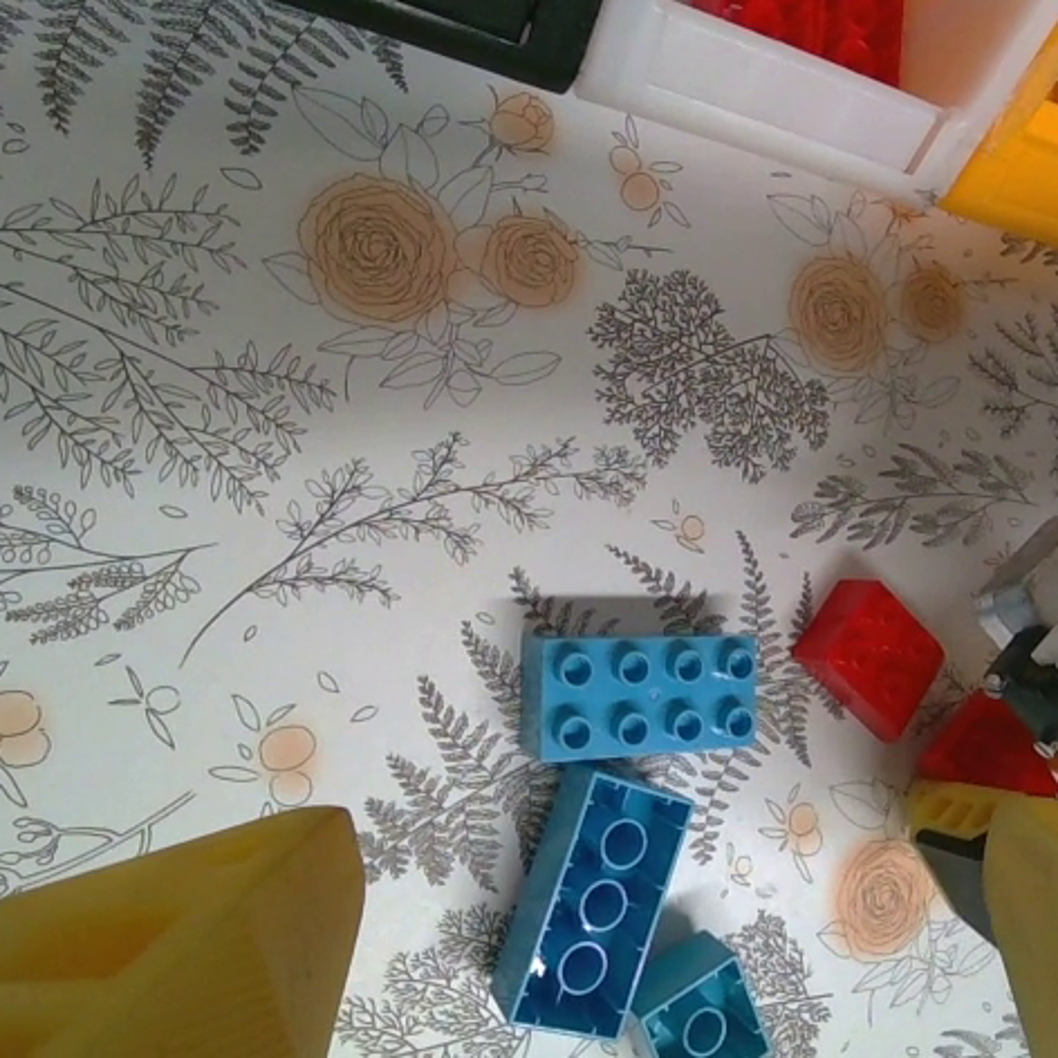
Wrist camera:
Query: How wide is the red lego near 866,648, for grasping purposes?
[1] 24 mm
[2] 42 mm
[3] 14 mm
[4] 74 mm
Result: 2
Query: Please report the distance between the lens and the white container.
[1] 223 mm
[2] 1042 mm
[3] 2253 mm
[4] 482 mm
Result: 1
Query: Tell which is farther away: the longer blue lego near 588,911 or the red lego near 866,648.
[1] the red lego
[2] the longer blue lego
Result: 1
